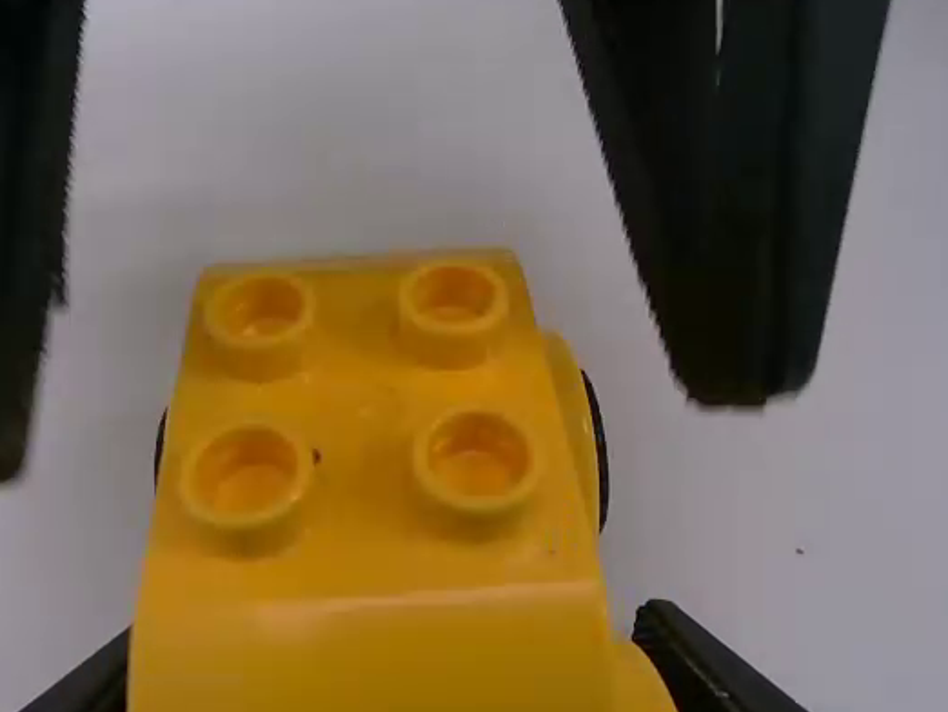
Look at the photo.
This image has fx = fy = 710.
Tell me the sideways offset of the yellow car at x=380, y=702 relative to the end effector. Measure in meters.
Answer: Left by 0.002 metres
